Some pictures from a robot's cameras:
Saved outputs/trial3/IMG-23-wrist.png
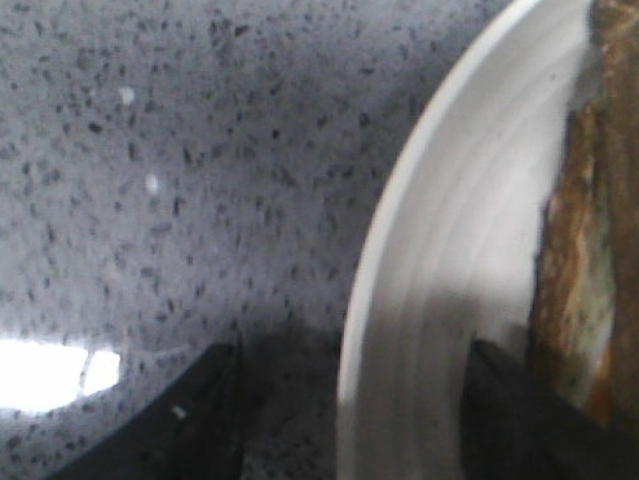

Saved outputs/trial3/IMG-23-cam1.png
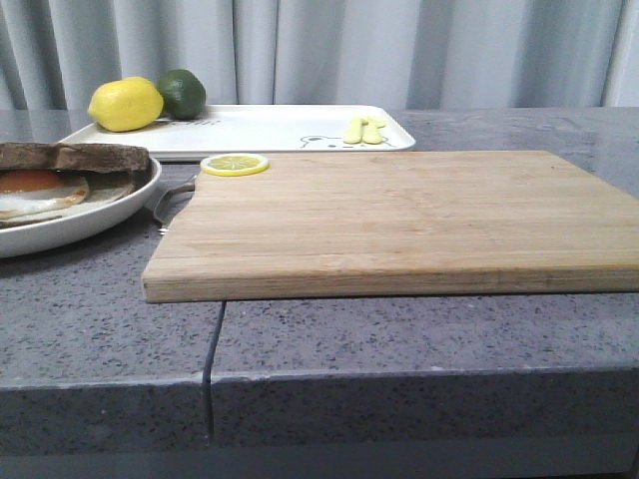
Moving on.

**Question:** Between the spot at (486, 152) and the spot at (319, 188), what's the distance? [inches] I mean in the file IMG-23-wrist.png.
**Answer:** Roughly 1.3 inches in a straight line.

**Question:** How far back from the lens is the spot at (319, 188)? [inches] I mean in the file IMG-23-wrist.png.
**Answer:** 5.1 inches from the camera.

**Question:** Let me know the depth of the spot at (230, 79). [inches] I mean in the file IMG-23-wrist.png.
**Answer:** I'd estimate 5.0 inches.

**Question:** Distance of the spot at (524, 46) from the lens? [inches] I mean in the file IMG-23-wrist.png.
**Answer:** Approximately 4.5 inches.

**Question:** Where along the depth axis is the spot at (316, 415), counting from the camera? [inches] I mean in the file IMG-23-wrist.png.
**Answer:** I'd estimate 5.0 inches.

